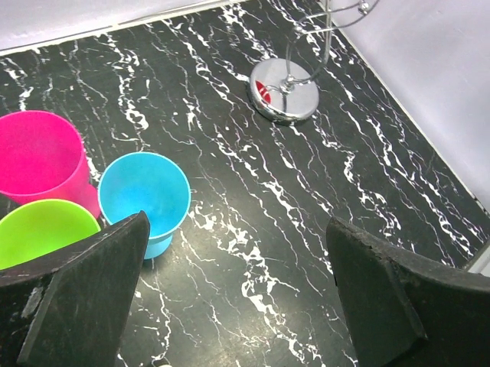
(1) Looking through the camera, which side of the green cup @ 40,227 does the blue cup @ 143,181 sit on, right or left? Format: JSON
Solution: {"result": "right"}
(2) Starting at the blue cup @ 143,181 in the picture, which direction, right or left, leads horizontally to the pink cup @ 43,158? Format: JSON
Solution: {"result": "left"}
(3) Once the photo is flipped top to bottom, which side of the frame holds the green cup @ 40,227, left or right? Format: JSON
Solution: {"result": "left"}
(4) If you pan a magnifier downward starting at the photo's top edge, which of the green cup @ 40,227 or the pink cup @ 43,158 does it pass over first? Format: JSON
Solution: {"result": "the pink cup"}
